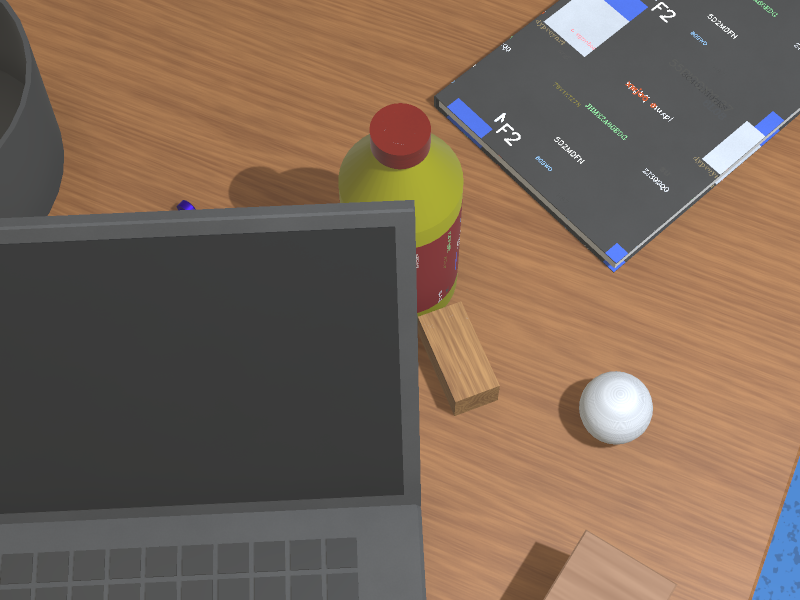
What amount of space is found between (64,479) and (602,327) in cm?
31.2

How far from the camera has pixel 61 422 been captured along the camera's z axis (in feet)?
2.360

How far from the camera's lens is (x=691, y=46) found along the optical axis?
0.902 m

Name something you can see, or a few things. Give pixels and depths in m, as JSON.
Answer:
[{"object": "block", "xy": [458, 358], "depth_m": 0.802}]

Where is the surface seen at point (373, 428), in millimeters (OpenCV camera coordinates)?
(-13, 65, 732)

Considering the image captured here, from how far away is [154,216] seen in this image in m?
0.637

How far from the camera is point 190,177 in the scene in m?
0.878

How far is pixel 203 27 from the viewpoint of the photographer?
36.46 inches

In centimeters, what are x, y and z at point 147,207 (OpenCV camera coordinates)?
(-15.2, -5.6, 86.9)

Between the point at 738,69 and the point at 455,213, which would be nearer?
the point at 455,213

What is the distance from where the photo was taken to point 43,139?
830mm

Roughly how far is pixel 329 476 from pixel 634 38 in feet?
1.143

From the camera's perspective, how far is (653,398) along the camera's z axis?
814mm

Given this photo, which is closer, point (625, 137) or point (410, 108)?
point (410, 108)

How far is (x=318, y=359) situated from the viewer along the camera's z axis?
69.7 centimetres

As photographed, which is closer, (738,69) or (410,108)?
(410,108)

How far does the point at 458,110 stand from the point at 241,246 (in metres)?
0.275

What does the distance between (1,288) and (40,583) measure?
0.604 feet
